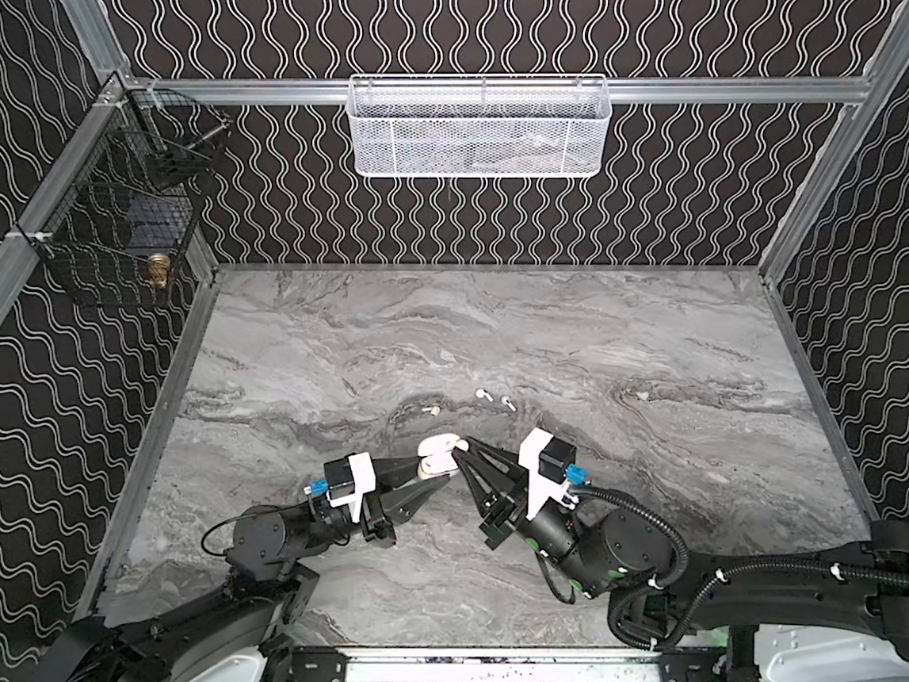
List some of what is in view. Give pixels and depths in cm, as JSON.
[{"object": "small brass object", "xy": [158, 261], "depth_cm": 83.6}, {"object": "black wire basket", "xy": [128, 208], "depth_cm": 92.7}]
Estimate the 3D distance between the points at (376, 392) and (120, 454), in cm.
43.2
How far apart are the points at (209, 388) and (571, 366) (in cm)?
64.9
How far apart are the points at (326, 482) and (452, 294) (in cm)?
65.6
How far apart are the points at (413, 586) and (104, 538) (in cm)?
50.1
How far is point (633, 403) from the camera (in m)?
1.03
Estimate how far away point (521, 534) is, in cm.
61.3
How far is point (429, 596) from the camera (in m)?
0.83
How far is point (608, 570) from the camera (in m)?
0.53
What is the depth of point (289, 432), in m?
0.99
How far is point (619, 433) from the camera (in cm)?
99.4
